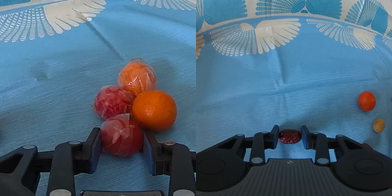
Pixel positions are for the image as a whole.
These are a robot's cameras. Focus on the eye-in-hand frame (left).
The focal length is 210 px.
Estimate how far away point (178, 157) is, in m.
0.08
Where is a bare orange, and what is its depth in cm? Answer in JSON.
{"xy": [154, 110], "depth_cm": 15.5}
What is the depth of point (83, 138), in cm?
16.0
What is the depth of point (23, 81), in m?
0.21
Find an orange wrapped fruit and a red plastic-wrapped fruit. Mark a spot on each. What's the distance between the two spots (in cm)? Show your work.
Orange wrapped fruit: pixel (137, 77), depth ~ 18.5 cm
Red plastic-wrapped fruit: pixel (122, 135), depth ~ 12.6 cm
Gap across the image ~ 4.0 cm
Depth gap = 18.5 - 12.6 = 5.9 cm
Distance = sqrt(gap across the image**2 + depth gap**2) = sqrt(4.0**2 + 5.9**2) = 7.1 cm
